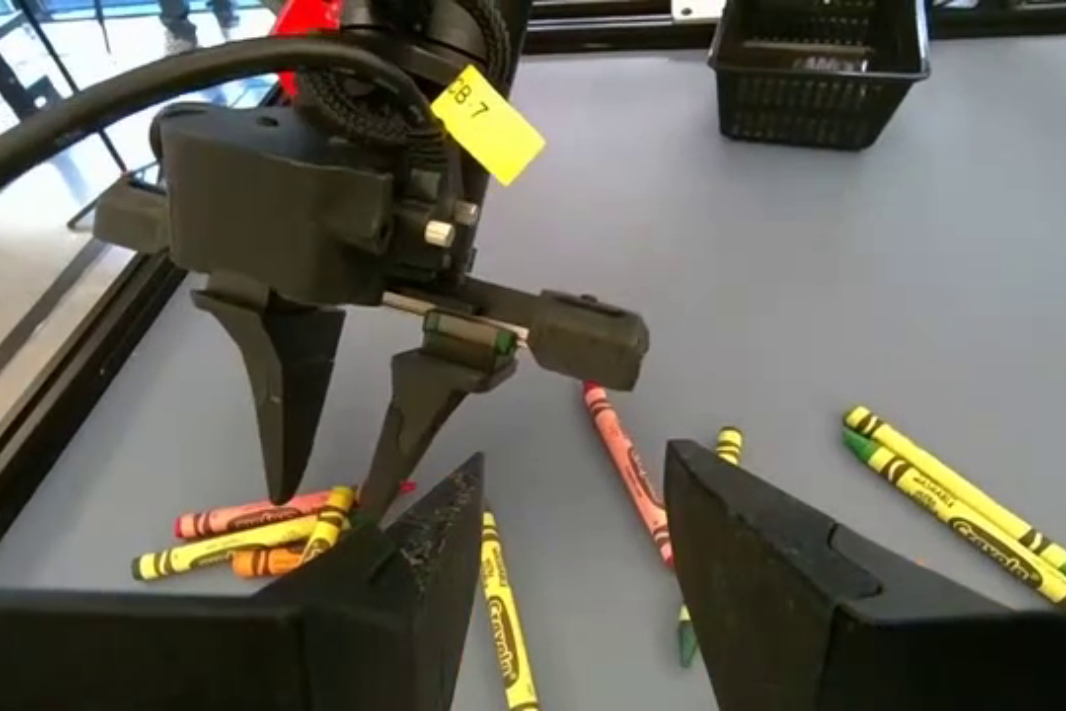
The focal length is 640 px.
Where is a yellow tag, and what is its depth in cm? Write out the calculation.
Location: (480, 117)
Opposite edges: (448, 86), (526, 165)
Apparent size = √((526 - 448)² + (165 - 86)²) = 111 px
Physical size ≈ 3.0 cm
Distance = focal length · physical size / apparent size = 640 · 3.0 / 111 = 17.3 cm
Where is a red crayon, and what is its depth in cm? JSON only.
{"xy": [616, 435], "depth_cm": 25.0}
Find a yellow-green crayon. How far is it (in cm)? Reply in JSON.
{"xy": [865, 423], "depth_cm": 24.3}
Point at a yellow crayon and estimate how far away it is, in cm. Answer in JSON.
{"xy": [502, 609], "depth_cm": 20.9}
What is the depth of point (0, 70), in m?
2.238
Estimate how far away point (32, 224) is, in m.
1.990
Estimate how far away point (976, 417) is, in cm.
24.8
